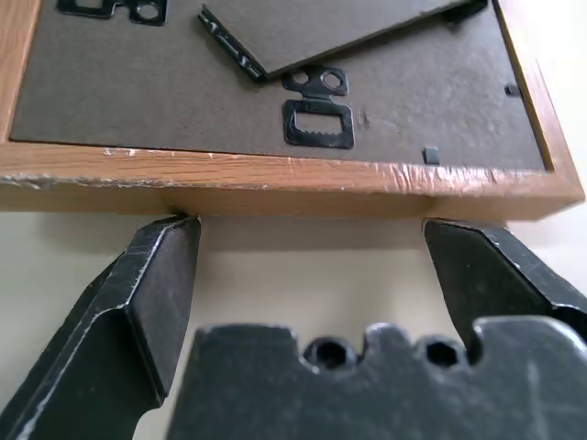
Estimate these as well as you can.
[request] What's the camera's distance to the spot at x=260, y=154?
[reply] The camera is 9.6 cm from the spot at x=260, y=154.
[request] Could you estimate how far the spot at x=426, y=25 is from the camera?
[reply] I'd say 12.7 cm.
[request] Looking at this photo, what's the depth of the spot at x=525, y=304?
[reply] The camera is 6.4 cm from the spot at x=525, y=304.
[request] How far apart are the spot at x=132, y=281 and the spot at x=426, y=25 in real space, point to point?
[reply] 12.7 cm
